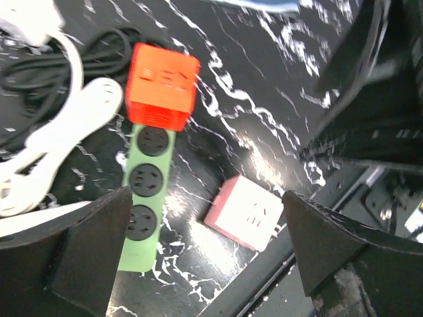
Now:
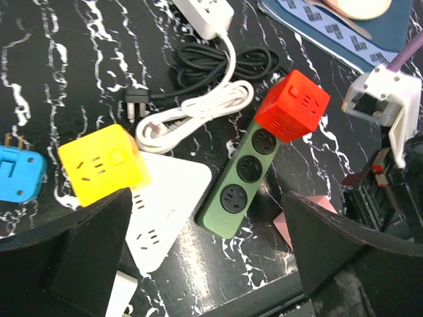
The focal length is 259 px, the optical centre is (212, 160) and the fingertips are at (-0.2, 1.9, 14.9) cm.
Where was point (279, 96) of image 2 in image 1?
[131, 87]
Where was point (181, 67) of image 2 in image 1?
[20, 93]
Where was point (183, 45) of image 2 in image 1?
[10, 65]
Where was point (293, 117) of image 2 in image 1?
[158, 106]
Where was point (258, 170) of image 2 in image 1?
[157, 177]
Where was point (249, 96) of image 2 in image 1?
[117, 93]
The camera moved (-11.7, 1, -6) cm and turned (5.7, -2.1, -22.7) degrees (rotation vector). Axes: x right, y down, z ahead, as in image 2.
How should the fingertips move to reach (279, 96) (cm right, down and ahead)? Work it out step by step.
Same point in image 1: (131, 87)
Lens distortion: small
With the camera's turn undone = (131, 87) rotated by (-5.7, 2.1, 22.7) degrees = (171, 91)
Disparity in x = 171 - 279 = -108 px
Pixels from centre = 171 - 212 = -41 px
Depth = (focal length · move right - pixels from centre · move ahead) / disparity = (259 · (-11.7) - (-41) · (-6)) / (-108) = (-3030.3 - 246) / (-108) = -3276.3 / (-108) = 30.3 cm
Right of the camera = (x - centre x) · depth / focal length = (279 - 212) · 30.3 / 259 = 7.8 cm
Down from the camera = (y - centre y) · depth / focal length = (96 - 160) · 30.3 / 259 = -7.5 cm
From the fingertips = (right, down, depth) - fingertips = (7.8, -7.5, 30.3) - (-0.2, 1.9, 14.9) = (8.0, -9.4, 15.4) cm
Would closing now pinch that exact spot? no
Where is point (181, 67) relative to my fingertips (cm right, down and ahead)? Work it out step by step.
Same point in image 1: (20, 93)
Lens distortion: small
With the camera's turn undone = (20, 93) rotated by (-5.7, 2.1, 22.7) degrees = (73, 58)
Disparity in x = 73 - 181 = -108 px
Pixels from centre = 73 - 212 = -139 px
Depth = (focal length · move right - pixels from centre · move ahead) / disparity = (259 · (-11.7) - (-139) · (-6)) / (-108) = (-3030.3 - 834) / (-108) = -3864.3 / (-108) = 35.8 cm
Right of the camera ≈ -4.3 cm
Down from the camera ≈ -13.0 cm
From the fingertips = (right, down, depth) - fingertips = (-4.3, -13.0, 35.8) - (-0.2, 1.9, 14.9) = (-4.1, -14.9, 20.9) cm
Would closing now pinch that exact spot? no
